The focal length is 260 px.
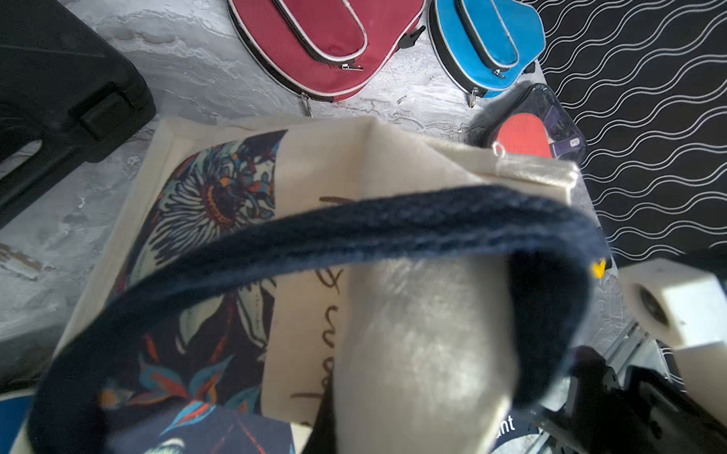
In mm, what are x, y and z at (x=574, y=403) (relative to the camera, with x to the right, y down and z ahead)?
(158, 123, 201)

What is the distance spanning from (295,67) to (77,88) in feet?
0.625

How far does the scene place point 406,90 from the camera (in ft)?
1.277

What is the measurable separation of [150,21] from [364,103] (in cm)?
24.0

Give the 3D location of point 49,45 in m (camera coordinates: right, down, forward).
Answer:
(-0.208, -0.112, 0.167)

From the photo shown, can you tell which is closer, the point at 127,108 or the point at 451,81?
the point at 127,108

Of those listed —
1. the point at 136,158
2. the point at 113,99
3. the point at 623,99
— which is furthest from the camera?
the point at 623,99

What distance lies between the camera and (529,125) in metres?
0.450

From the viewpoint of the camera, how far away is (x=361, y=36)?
0.323 m

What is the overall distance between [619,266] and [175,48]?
0.872m

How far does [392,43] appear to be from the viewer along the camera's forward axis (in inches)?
13.96

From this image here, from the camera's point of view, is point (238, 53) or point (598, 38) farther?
point (598, 38)

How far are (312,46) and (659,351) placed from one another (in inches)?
33.54

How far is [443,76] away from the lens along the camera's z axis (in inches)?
16.89

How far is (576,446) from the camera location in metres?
0.200

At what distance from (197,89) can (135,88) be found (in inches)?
2.98

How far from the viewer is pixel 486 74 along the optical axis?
0.430 metres

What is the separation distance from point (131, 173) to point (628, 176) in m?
0.812

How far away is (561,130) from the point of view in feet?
1.616

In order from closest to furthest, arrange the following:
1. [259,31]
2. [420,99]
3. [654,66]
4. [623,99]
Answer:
1. [259,31]
2. [420,99]
3. [654,66]
4. [623,99]

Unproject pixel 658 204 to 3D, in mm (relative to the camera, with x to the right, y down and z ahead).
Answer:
(571, -41, 514)

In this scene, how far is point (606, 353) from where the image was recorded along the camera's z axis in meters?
0.488
